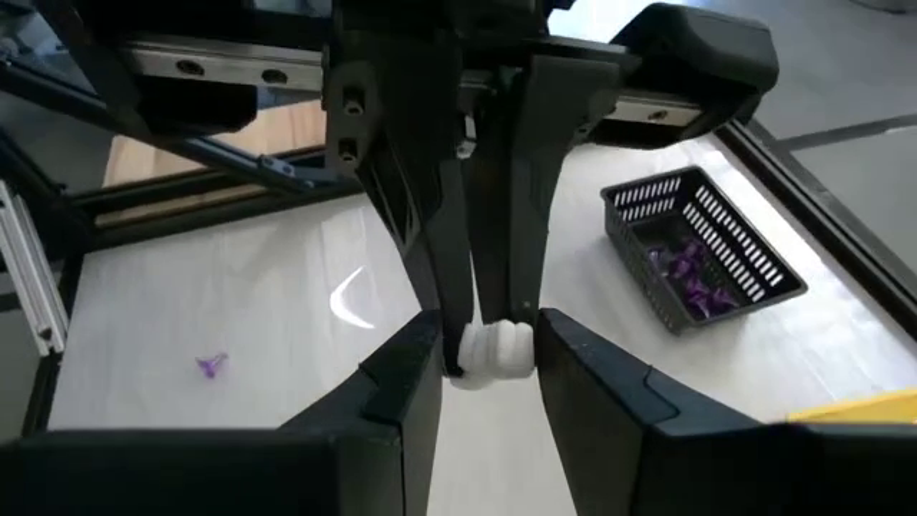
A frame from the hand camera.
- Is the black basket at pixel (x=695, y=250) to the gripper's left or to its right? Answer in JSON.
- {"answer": "right"}
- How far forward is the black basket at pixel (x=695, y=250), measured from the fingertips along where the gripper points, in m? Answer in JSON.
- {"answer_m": 0.334}
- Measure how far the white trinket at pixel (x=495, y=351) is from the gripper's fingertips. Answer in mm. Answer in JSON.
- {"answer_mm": 7}
